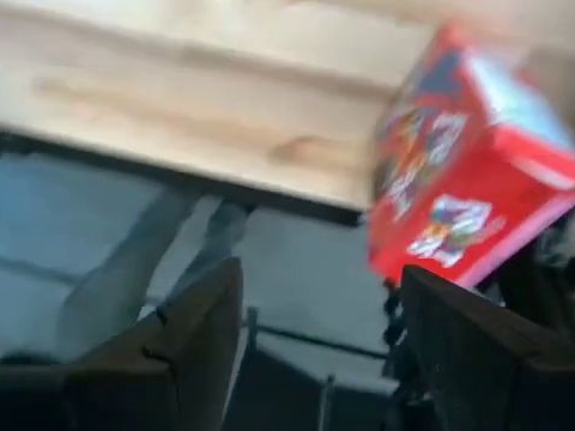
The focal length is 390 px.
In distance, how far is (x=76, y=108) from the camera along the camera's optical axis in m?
0.283

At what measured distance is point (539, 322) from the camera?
0.748 ft

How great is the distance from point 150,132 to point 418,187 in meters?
0.210

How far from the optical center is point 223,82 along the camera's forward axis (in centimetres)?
24.9

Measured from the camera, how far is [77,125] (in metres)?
0.292

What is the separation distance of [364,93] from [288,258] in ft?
4.421

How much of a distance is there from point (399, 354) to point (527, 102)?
329 millimetres

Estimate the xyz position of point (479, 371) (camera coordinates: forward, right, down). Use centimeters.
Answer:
(6.8, 3.4, 2.8)

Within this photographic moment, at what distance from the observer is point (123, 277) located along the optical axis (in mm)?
1052

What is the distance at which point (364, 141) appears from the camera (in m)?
0.259

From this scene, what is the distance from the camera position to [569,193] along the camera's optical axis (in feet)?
0.397

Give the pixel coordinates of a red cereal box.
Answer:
(472, 162)

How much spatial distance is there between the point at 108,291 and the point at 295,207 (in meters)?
0.869

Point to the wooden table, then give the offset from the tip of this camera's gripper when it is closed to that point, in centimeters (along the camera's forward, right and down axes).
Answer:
(173, 83), offset (14.7, -8.6, -10.6)

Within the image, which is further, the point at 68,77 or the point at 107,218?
the point at 107,218

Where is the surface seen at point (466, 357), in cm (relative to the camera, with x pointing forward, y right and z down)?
(7.2, 3.3, 2.7)

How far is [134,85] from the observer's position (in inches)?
10.31

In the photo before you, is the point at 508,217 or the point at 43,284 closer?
the point at 508,217

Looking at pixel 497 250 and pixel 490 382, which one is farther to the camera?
pixel 497 250
